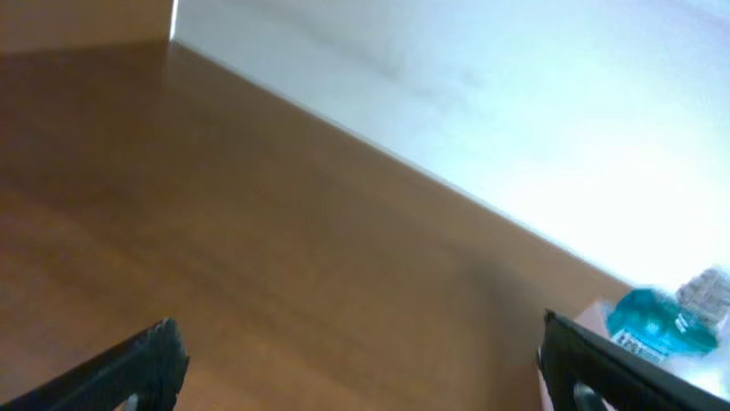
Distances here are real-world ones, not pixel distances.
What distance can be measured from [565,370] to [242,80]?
0.681m

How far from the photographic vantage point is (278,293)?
33.0 cm

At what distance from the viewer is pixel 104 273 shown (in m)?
0.283

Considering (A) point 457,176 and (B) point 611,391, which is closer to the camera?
(B) point 611,391

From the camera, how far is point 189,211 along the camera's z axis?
36.6 centimetres

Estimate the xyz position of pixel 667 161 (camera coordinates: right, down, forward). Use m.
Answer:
(0.429, -0.064, 0.521)

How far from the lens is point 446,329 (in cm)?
37.5

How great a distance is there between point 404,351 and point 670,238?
1.635 ft

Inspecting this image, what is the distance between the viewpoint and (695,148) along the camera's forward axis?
503 millimetres

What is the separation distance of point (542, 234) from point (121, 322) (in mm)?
602

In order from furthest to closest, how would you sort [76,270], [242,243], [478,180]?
[478,180], [242,243], [76,270]

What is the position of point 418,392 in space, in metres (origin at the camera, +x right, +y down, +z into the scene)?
(0.043, 0.155, 0.307)

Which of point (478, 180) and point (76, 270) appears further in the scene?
point (478, 180)

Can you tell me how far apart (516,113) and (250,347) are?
486 mm

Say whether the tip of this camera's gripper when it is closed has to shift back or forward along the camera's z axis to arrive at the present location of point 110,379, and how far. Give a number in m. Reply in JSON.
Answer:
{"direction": "back", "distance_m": 0.027}

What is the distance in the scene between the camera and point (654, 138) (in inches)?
20.19

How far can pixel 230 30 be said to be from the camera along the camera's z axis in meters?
0.643

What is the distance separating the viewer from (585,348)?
77 mm

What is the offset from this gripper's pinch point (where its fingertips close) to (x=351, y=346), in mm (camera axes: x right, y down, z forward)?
(-11, 86, 222)

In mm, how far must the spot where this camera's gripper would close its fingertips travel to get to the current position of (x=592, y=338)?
52

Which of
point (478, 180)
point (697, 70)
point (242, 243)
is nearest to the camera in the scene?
point (242, 243)

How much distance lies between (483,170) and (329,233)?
317mm

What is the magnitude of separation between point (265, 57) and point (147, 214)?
0.404 metres

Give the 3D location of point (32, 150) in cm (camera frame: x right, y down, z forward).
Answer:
(-31.7, -5.4, 34.9)

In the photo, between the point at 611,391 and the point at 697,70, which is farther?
the point at 697,70

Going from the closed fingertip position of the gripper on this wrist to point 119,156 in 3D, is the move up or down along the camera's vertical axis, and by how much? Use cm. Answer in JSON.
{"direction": "up", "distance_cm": 8.6}

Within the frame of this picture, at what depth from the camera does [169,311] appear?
0.917 feet
